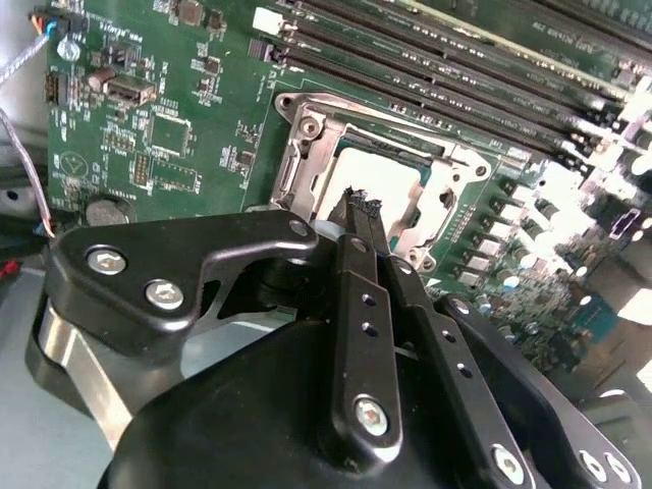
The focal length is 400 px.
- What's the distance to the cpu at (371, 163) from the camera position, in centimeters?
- The distance between the lens and the cpu at (371, 163) is 17.6 centimeters.
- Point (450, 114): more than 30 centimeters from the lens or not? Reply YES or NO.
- NO
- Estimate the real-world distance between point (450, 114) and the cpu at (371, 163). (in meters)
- The real-world distance between point (450, 114) and the cpu at (371, 163) is approximately 0.039 meters.
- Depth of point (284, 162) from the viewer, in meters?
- Relative to the camera, point (284, 162) sits at a depth of 0.179 meters.
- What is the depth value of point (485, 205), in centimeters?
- Looking through the camera, point (485, 205) is about 19.7 centimeters away.
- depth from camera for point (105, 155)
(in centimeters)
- Along the camera's viewing axis, point (105, 155) is 18.2 centimeters out.
